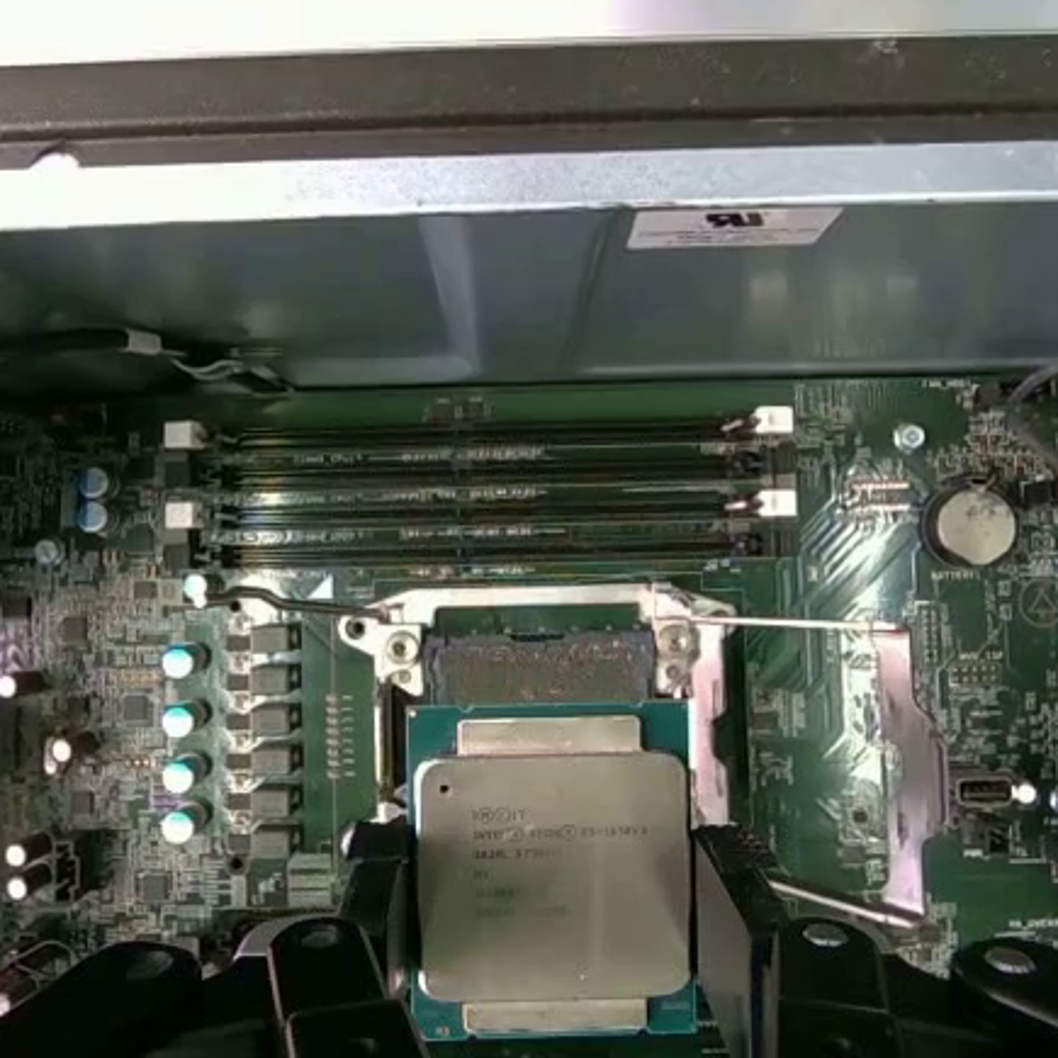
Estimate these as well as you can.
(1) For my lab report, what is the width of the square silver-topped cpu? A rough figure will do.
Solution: 40 millimeters
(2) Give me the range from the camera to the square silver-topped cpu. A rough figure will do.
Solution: 142 millimeters
